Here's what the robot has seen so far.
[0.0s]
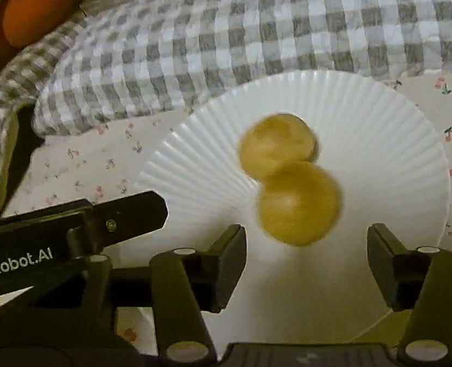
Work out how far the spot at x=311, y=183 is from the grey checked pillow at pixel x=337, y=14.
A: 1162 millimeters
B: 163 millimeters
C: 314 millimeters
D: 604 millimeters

B

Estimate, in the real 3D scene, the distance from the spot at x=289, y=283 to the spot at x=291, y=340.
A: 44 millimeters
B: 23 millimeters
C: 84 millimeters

A

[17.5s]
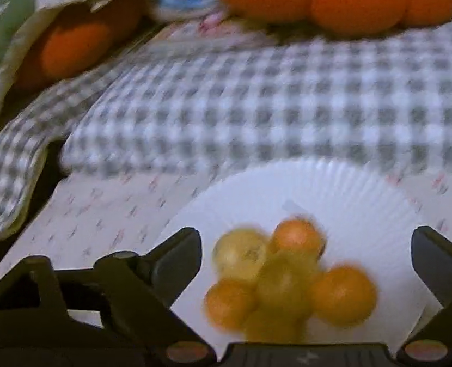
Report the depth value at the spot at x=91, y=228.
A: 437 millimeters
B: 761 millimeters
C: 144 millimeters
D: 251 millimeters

A

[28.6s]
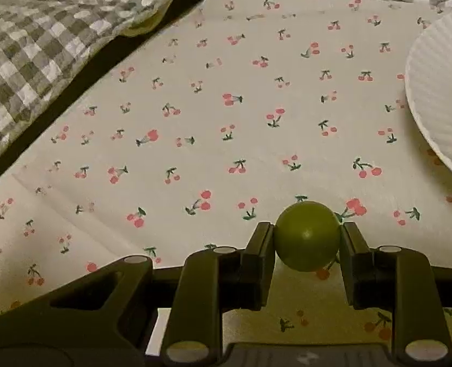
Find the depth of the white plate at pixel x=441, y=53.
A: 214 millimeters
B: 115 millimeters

A

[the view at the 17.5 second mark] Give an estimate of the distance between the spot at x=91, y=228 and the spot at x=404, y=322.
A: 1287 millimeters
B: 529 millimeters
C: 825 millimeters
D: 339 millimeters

D

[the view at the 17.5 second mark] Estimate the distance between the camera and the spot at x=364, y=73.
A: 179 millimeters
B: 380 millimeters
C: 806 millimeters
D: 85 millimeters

B

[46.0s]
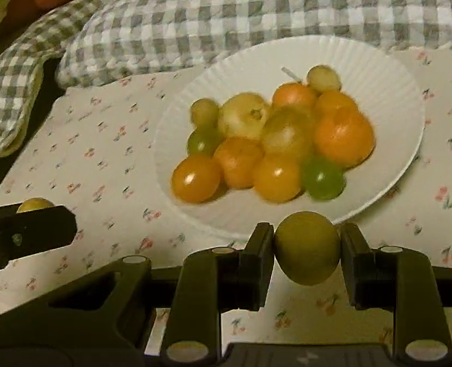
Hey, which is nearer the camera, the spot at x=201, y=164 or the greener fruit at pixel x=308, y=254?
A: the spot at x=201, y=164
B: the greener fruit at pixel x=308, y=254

B

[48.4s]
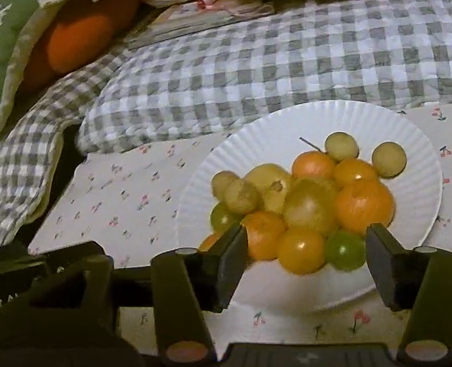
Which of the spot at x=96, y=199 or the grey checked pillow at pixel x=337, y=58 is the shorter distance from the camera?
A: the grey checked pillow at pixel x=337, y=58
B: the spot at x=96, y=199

A

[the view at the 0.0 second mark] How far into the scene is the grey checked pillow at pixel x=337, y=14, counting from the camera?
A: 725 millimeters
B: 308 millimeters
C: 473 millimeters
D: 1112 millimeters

B

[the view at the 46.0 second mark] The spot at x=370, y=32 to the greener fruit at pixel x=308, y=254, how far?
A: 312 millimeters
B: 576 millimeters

A

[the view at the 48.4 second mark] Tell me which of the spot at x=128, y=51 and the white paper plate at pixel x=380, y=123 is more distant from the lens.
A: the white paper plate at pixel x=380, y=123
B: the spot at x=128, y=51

B

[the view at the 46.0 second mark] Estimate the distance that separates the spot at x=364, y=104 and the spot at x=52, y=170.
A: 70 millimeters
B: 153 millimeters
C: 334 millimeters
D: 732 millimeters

C

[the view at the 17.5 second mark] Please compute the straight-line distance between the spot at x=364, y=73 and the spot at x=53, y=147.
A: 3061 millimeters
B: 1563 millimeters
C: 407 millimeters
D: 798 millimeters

C

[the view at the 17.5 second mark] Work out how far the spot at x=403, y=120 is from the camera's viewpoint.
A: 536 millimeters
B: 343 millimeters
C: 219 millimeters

B

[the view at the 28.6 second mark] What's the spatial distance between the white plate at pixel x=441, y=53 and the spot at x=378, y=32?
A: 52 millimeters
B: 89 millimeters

B

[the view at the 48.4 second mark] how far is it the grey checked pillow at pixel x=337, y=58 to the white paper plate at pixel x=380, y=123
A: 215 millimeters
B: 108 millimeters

B

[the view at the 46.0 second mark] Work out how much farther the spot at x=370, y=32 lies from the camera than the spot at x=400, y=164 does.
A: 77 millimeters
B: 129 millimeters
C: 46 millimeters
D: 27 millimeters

B

